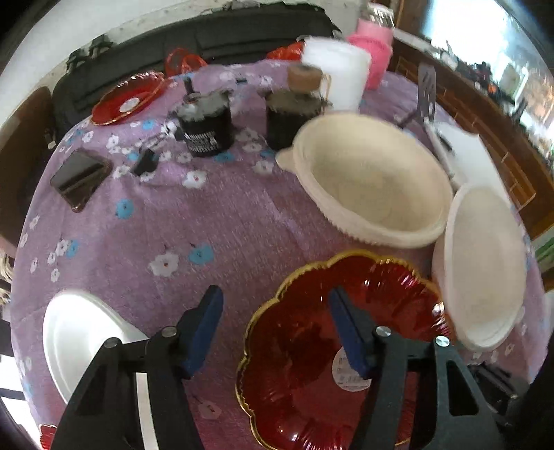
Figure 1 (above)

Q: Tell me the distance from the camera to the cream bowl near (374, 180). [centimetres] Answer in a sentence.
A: The camera sees the cream bowl near (374, 180) at a depth of 20.3cm.
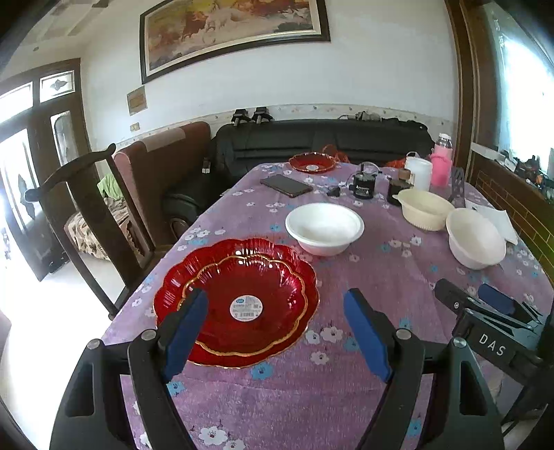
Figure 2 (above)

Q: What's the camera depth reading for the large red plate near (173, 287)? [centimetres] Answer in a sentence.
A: Along the camera's viewing axis, the large red plate near (173, 287) is 25.9cm out.
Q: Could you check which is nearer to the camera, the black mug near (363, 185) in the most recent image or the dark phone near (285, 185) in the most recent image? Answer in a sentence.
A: The nearer to the camera, of the black mug near (363, 185) in the most recent image and the dark phone near (285, 185) in the most recent image, is the black mug.
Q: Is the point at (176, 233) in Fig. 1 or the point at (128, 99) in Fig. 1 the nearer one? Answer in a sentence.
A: Measured from the camera, the closer of the point at (176, 233) in Fig. 1 and the point at (128, 99) in Fig. 1 is the point at (176, 233) in Fig. 1.
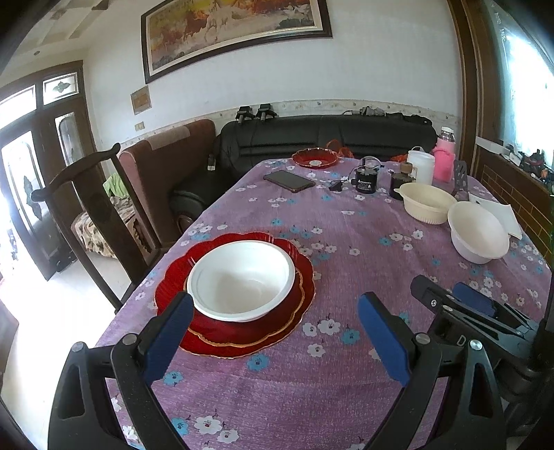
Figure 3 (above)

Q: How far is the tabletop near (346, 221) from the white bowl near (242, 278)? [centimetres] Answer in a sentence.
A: The 3D distance between the tabletop near (346, 221) and the white bowl near (242, 278) comes to 23.8cm.
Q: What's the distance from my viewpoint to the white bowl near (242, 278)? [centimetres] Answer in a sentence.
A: The white bowl near (242, 278) lies at roughly 30.3cm from the camera.
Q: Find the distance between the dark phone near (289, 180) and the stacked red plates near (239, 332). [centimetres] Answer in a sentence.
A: The stacked red plates near (239, 332) lie at a distance from the dark phone near (289, 180) of about 47.8cm.
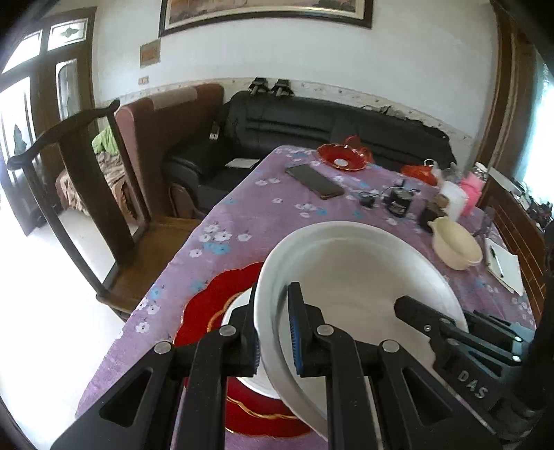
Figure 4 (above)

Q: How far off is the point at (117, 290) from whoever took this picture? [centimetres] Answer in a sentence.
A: The camera is separated from the point at (117, 290) by 53.0cm.
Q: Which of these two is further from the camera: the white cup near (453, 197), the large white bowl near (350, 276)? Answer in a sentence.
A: Of the white cup near (453, 197) and the large white bowl near (350, 276), the one with the larger depth is the white cup.
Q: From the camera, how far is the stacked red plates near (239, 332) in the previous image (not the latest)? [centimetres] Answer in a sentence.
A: In camera coordinates, the stacked red plates near (239, 332) in the previous image (not the latest) has a depth of 21.4cm.
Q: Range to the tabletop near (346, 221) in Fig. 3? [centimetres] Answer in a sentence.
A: Along the camera's viewing axis, the tabletop near (346, 221) in Fig. 3 is 41.4cm out.
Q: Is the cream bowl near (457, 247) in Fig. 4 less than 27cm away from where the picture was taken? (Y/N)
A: N
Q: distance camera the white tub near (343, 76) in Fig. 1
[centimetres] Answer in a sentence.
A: The white tub near (343, 76) in Fig. 1 lies at roughly 18.6cm from the camera.
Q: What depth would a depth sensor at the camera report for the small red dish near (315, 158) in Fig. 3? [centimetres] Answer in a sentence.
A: In camera coordinates, the small red dish near (315, 158) in Fig. 3 has a depth of 75.2cm.
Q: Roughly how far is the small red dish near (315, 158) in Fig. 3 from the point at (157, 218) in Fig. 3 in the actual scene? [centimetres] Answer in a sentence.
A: distance from the small red dish near (315, 158) in Fig. 3 to the point at (157, 218) in Fig. 3 is roughly 109.2cm
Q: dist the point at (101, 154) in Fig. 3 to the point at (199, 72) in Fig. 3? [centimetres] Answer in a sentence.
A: The point at (101, 154) in Fig. 3 and the point at (199, 72) in Fig. 3 are 152.4cm apart.
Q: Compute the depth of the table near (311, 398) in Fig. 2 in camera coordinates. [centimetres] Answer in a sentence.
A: In camera coordinates, the table near (311, 398) in Fig. 2 has a depth of 16.6cm.
